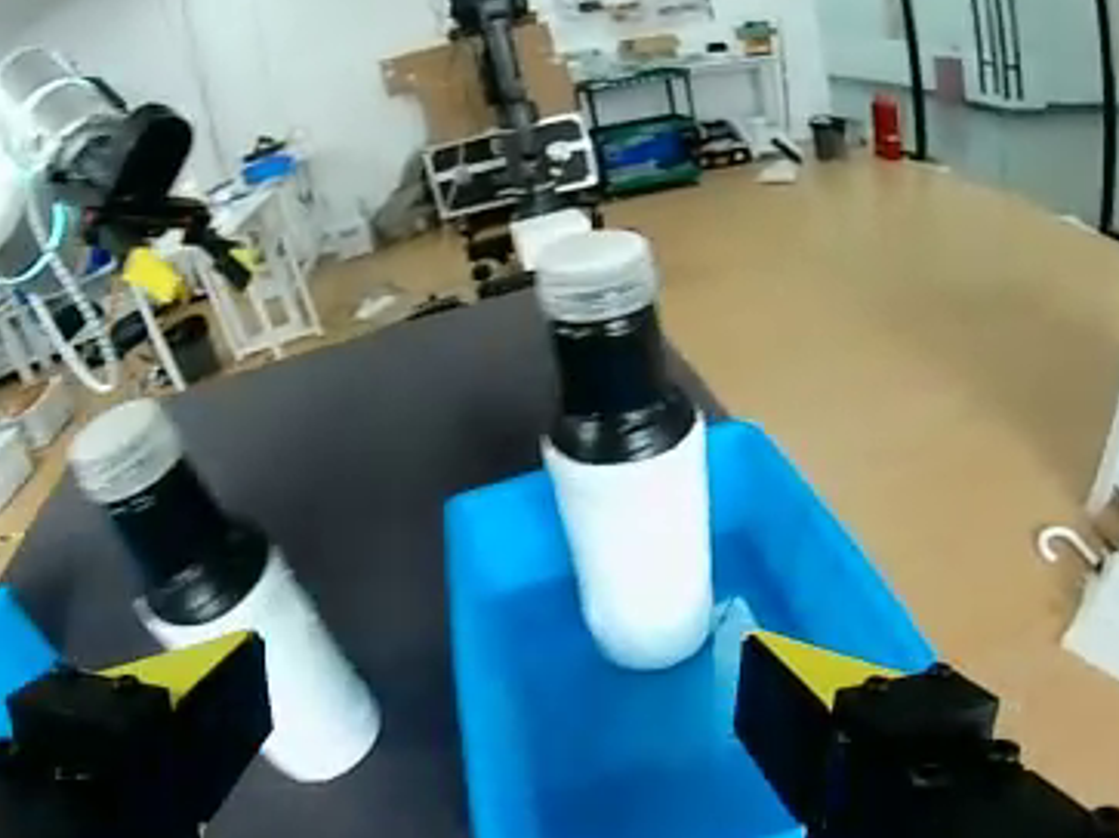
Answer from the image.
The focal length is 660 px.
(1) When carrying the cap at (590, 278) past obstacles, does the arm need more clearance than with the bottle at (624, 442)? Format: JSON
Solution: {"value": "no"}
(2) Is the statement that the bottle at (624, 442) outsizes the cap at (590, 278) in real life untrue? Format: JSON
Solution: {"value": "no"}
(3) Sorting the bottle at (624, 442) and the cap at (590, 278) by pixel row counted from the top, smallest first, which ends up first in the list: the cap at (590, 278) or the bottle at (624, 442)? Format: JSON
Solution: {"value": "the cap"}
